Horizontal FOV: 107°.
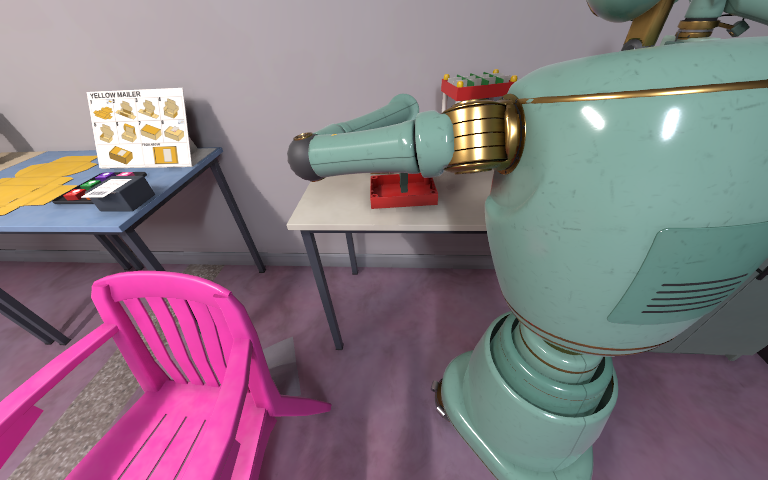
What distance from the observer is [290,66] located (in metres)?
1.128

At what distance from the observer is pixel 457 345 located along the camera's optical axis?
1355 mm

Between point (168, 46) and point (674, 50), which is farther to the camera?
point (168, 46)

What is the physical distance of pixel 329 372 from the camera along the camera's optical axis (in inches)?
50.73

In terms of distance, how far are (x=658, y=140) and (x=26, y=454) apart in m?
2.067

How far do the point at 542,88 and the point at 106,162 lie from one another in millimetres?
1621

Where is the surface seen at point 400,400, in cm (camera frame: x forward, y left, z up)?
(118.2, -6.8, -65.9)

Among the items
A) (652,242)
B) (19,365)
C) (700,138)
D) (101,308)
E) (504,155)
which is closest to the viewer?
(700,138)

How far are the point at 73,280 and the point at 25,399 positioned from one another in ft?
5.696

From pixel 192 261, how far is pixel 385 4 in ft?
5.936

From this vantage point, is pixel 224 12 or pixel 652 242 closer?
pixel 652 242

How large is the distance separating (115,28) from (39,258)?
186.8 centimetres

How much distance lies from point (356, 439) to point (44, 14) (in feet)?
6.492

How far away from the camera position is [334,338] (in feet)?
4.293

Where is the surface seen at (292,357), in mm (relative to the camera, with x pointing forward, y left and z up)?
(1343, 426, -548)

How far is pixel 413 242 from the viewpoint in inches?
65.05

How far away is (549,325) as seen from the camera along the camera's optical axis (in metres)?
0.499

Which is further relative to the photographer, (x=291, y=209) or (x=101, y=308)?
(x=291, y=209)

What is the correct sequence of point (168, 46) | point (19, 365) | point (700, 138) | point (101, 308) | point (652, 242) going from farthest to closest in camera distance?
point (19, 365) → point (168, 46) → point (101, 308) → point (652, 242) → point (700, 138)

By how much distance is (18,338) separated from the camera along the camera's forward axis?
1.520 meters

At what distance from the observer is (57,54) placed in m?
1.164

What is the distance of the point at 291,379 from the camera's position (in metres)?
1.270

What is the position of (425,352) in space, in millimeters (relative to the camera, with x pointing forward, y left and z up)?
(1337, -193, -522)
